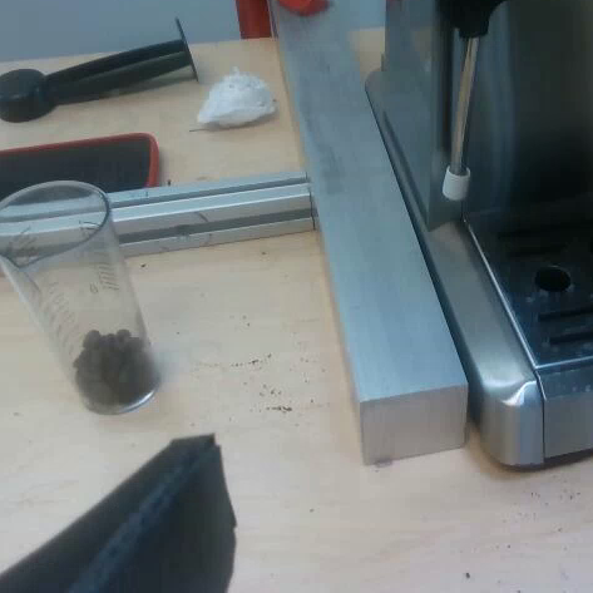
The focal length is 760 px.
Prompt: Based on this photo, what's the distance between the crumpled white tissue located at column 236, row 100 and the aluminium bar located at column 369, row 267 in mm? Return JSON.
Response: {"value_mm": 233}

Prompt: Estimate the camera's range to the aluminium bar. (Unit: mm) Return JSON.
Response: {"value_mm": 396}

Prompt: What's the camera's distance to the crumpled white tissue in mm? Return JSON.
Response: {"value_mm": 558}

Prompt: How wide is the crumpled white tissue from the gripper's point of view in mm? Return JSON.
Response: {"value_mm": 51}

